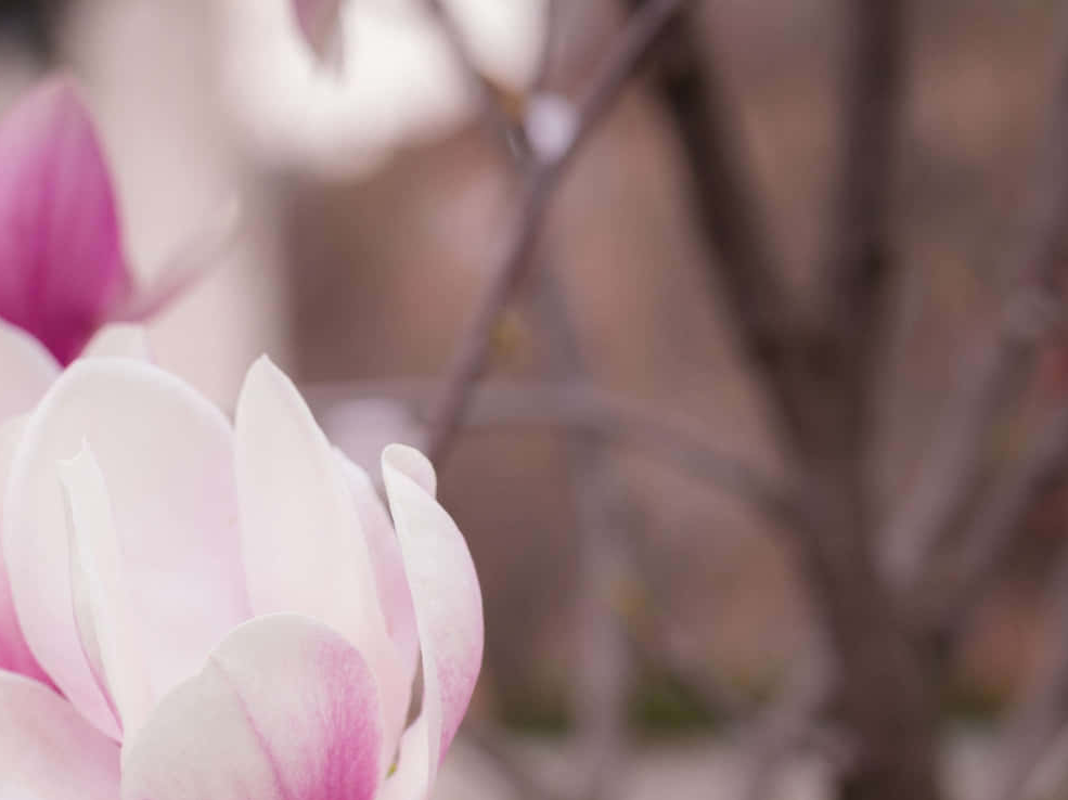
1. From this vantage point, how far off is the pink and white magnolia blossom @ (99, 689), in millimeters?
approximately 294 millimeters
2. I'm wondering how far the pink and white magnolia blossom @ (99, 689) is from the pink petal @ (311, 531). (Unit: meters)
approximately 0.033 meters
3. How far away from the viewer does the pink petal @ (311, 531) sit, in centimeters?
approximately 28.5 centimeters
